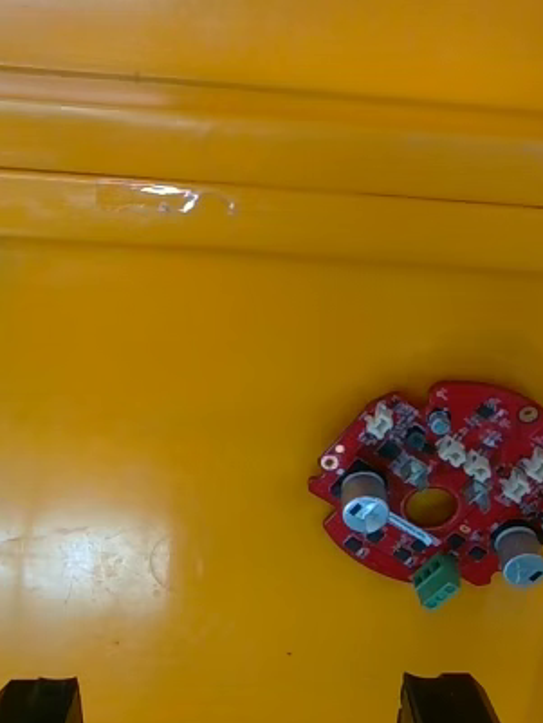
The distance between the lens and point [244, 709] is 0.301 m.
When point [156, 302] and point [44, 574] are compared by distance to the camera, the closer is point [156, 302].
Checking point [309, 262] against point [240, 668], the farther from the camera turns out to be point [240, 668].
From the viewpoint of this photo, point [147, 590] is 0.274 m away.
Measured in 3D, the distance from point [67, 265] to point [147, 590] is 0.131 m.
The z-distance from the camera to point [67, 265] is 0.225 m.
